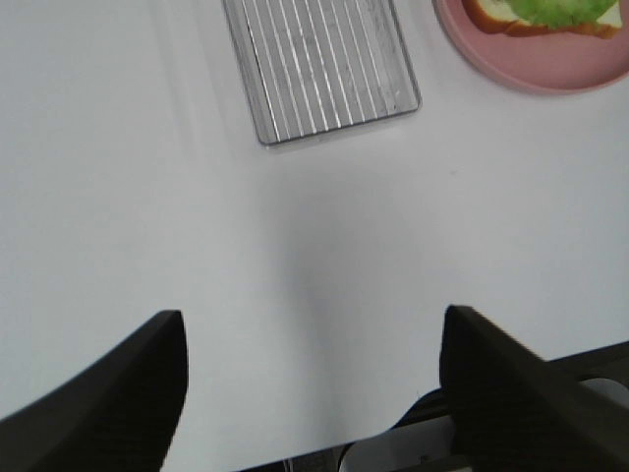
Q: Measure the sideways offset of the crust at pixel [489, 25] from the jaws.
Options: 16cm to the left | 16cm to the right
A: 16cm to the right
Q: How far ahead of the fingertips is the crust at pixel [489, 25], measured along the gripper's pointing direction?
Options: 35cm | 22cm
A: 35cm
